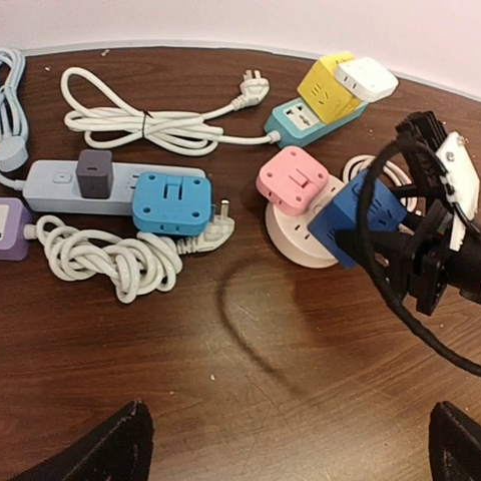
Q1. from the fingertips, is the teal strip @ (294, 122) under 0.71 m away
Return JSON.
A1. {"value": true}

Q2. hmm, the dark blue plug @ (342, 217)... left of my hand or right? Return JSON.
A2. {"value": "right"}

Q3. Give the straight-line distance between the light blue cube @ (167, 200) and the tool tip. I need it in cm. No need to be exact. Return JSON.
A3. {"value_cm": 22}

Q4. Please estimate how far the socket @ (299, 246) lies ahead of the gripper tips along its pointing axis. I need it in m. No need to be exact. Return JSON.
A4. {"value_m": 0.22}

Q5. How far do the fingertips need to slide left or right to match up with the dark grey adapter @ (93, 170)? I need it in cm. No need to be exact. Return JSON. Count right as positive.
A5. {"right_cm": -16}

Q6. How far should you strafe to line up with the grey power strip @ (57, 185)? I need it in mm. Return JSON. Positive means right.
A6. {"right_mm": -207}

